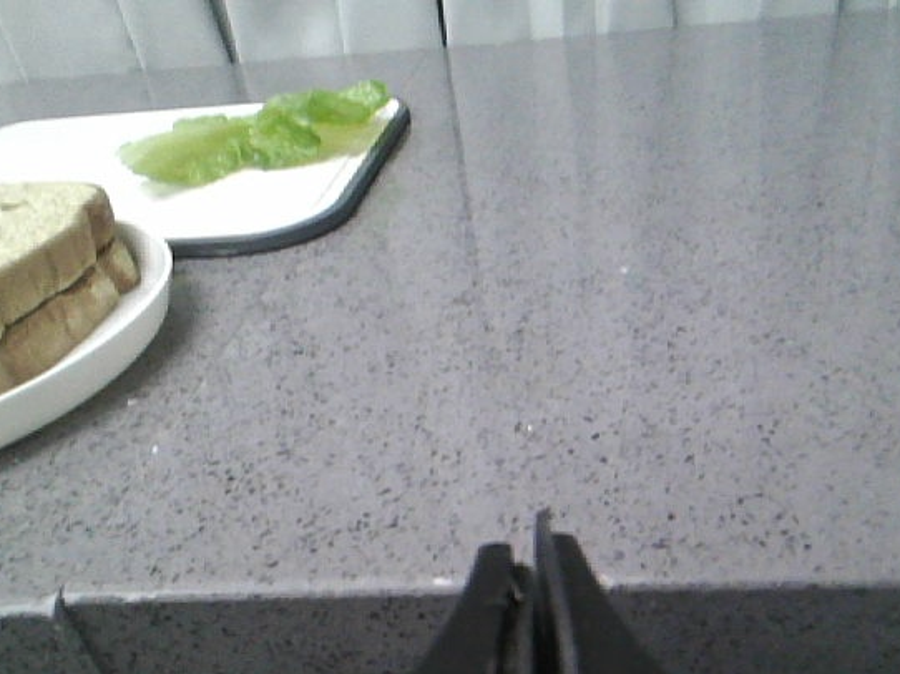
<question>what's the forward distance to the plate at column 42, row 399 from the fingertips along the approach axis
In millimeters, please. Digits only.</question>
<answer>131</answer>
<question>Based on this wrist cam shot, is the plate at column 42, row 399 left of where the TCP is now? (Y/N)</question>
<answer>Y</answer>
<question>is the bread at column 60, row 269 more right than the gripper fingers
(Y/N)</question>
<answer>N</answer>
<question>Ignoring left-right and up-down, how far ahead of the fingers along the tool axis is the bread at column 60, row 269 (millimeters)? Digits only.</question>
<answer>191</answer>
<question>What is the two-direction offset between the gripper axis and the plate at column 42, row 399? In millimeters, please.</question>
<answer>left: 146, then down: 22</answer>
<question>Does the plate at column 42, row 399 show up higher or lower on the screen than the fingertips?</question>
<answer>higher</answer>
